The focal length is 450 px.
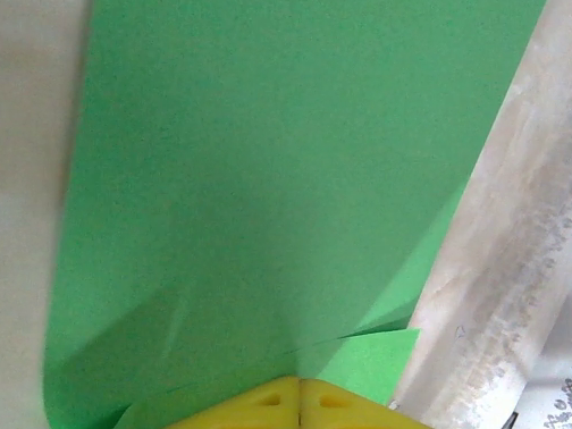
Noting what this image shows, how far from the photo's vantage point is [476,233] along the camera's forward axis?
0.15 m

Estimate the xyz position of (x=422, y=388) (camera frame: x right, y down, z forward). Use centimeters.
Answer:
(5.5, 7.1, 17.6)

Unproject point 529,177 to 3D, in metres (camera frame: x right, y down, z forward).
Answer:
(0.100, -0.015, 0.181)

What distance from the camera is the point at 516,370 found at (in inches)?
16.12

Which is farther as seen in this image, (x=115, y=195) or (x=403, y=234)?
(x=403, y=234)

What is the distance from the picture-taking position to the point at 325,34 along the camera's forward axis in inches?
2.55

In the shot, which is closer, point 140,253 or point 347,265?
point 140,253

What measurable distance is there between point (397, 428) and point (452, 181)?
64mm

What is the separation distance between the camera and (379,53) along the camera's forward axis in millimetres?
75

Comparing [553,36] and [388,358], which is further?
[553,36]

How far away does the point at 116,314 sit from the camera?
2.21 inches

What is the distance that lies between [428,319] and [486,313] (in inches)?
3.34

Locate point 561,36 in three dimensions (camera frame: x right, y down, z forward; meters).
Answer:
(0.090, -0.058, 0.146)

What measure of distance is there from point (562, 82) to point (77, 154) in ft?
0.59

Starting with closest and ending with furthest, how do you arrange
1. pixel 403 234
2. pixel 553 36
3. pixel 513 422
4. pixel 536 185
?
pixel 403 234, pixel 553 36, pixel 536 185, pixel 513 422

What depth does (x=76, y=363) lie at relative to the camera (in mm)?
54

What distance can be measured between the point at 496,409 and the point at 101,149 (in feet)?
1.49

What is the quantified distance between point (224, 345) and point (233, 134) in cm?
3.5

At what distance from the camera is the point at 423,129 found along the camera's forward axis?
9.3 centimetres

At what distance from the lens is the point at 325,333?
0.09 meters

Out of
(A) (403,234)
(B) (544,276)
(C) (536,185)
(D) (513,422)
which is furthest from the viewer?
(D) (513,422)

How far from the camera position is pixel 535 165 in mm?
181

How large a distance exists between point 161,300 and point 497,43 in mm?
92
